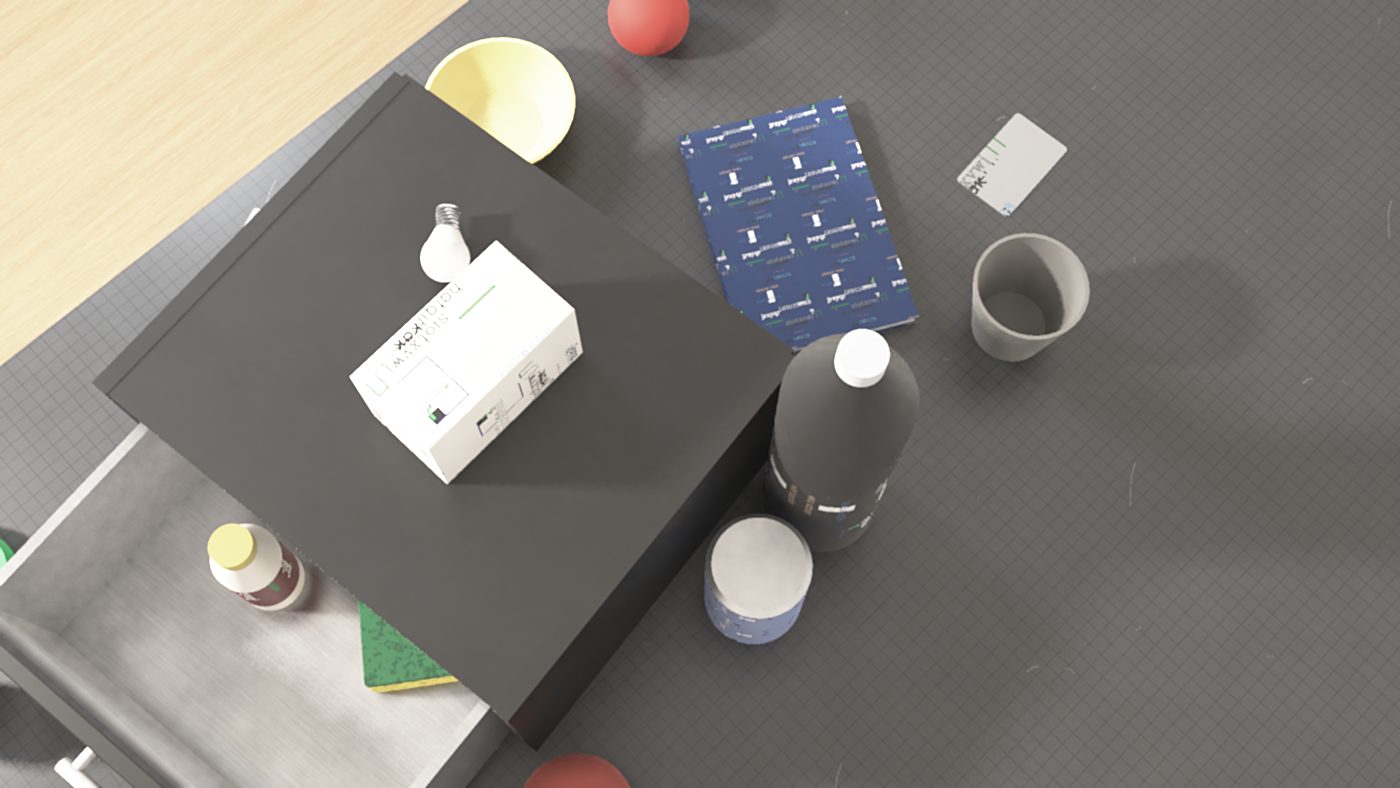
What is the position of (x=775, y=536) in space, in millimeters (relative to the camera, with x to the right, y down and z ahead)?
(52, 99, 1017)

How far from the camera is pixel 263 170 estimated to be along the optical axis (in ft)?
4.05

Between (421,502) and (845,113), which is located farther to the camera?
(845,113)

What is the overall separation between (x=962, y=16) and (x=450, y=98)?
1.482 ft

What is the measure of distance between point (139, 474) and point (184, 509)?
0.08m

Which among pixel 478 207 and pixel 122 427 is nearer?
pixel 478 207

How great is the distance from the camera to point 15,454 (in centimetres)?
114.9

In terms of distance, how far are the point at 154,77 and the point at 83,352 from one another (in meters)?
1.16

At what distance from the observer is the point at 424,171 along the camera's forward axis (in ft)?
3.39

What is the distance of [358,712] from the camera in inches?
42.02

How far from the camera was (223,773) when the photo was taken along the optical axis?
3.453ft

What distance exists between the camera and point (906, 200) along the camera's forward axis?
122.7 cm

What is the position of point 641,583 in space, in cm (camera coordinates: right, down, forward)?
(-4.0, 13.0, 100.8)

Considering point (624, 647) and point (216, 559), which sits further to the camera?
point (624, 647)

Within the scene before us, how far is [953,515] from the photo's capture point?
113.7 cm

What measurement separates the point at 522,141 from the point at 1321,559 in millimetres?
723

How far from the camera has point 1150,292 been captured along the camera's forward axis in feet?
3.94
